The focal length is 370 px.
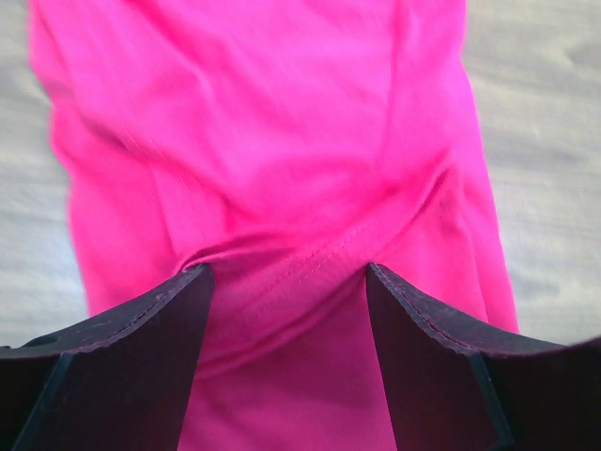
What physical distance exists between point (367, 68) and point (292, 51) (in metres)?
0.04

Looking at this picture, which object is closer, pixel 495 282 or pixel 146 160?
pixel 146 160

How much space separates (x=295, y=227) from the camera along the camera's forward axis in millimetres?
165

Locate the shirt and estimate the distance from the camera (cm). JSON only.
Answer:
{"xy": [310, 142], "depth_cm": 17.6}

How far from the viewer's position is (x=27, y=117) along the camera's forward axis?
17.0 cm

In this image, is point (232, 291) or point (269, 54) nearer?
point (232, 291)

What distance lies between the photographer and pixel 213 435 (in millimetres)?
161

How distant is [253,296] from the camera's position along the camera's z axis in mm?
161

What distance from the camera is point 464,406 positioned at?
62 millimetres

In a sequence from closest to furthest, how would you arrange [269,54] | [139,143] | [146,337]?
[146,337] < [139,143] < [269,54]

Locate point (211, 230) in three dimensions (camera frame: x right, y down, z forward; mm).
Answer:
(-40, 0, 162)

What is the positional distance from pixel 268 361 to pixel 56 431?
4.33 inches

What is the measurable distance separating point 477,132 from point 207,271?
0.15 metres

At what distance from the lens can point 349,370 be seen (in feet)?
0.55

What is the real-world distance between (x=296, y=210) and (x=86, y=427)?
0.12 metres

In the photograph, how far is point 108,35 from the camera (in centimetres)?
16.7

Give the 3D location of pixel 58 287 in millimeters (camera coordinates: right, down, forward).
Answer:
(-109, 25, 162)

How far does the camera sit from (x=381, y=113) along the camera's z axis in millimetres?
184
